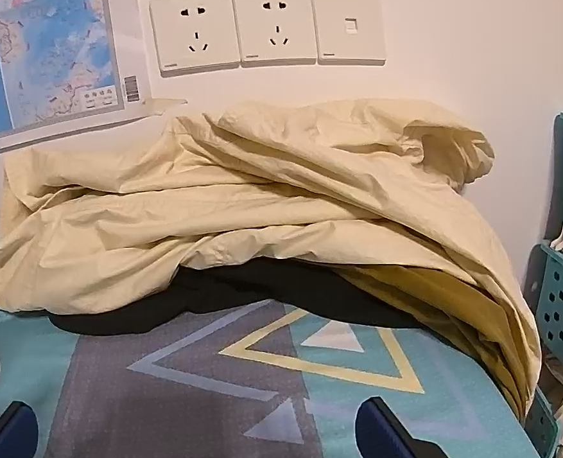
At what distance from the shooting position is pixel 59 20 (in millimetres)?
337

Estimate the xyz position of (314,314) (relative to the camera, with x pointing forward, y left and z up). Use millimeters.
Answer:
(293, -26, -63)

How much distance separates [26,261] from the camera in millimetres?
278

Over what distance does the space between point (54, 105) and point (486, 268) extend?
432 millimetres

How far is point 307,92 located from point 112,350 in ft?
1.07

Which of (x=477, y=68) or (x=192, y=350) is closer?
(x=192, y=350)

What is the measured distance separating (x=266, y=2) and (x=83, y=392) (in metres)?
0.40

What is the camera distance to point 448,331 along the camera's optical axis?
0.25 meters

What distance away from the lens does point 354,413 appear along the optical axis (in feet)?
0.66

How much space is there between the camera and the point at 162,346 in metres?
0.26

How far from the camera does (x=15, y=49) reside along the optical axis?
13.20 inches

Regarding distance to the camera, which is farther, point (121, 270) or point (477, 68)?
point (477, 68)

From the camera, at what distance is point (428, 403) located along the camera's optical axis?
201 millimetres

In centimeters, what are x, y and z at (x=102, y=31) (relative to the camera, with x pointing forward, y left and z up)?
(35.5, 17.3, 21.8)

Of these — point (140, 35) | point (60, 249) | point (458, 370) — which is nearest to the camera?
point (458, 370)

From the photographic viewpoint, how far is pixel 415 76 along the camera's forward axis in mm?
434

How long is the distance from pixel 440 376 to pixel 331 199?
13.7 cm

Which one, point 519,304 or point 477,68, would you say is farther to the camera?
point 477,68

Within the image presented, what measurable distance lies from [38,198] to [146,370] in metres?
0.19

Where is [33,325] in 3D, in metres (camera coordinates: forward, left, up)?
(0.290, 0.214, -0.079)

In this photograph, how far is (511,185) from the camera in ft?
1.71

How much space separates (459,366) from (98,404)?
232 millimetres

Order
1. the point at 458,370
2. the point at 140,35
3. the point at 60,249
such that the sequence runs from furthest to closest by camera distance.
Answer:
the point at 140,35 → the point at 60,249 → the point at 458,370
